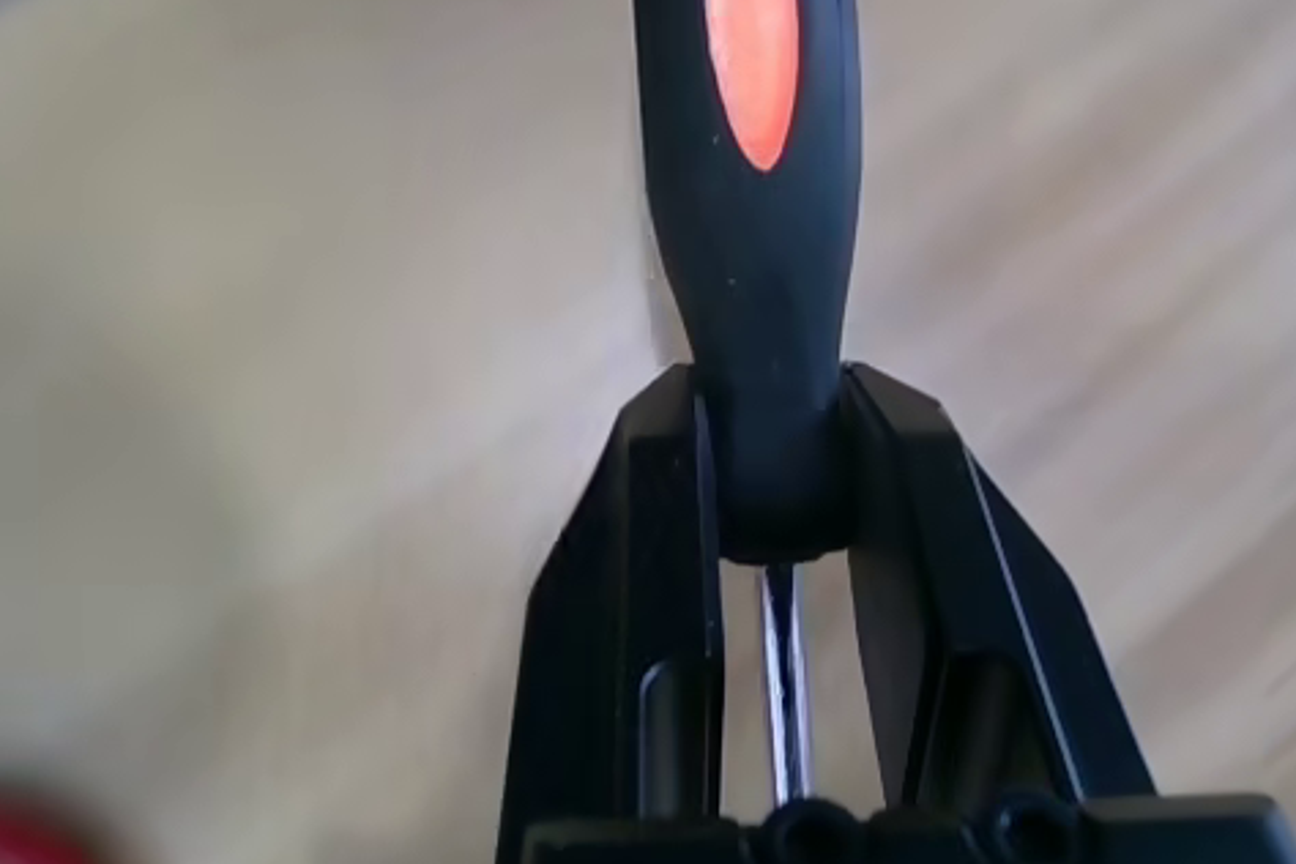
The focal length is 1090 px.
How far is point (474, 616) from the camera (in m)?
0.152
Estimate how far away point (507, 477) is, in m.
0.155
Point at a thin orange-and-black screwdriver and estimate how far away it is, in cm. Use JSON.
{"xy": [745, 124], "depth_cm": 11.6}
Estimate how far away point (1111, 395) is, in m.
0.152
